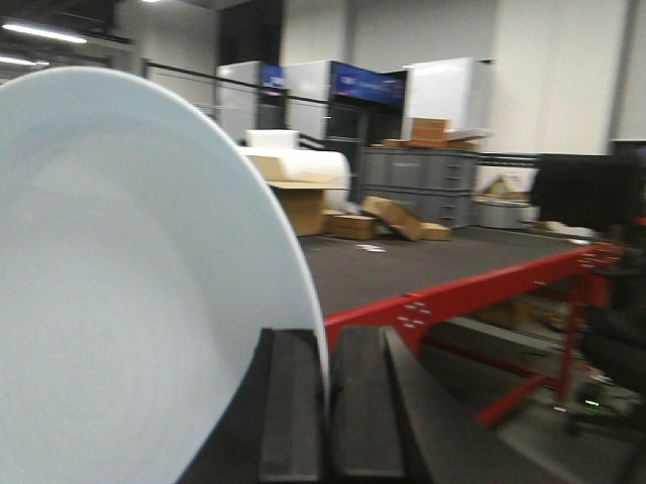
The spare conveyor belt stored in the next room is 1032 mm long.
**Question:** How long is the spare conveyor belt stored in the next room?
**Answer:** The spare conveyor belt is 1032 mm long.

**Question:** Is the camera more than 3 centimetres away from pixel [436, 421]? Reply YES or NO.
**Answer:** YES

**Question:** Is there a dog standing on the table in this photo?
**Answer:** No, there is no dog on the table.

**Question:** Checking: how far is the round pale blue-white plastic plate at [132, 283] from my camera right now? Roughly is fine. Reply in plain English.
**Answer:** Depth: 17 centimetres.

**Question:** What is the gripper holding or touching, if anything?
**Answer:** The gripper seems to be holding a smooth, round, pale blue-white object like a plate.

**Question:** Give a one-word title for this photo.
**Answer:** Workshop

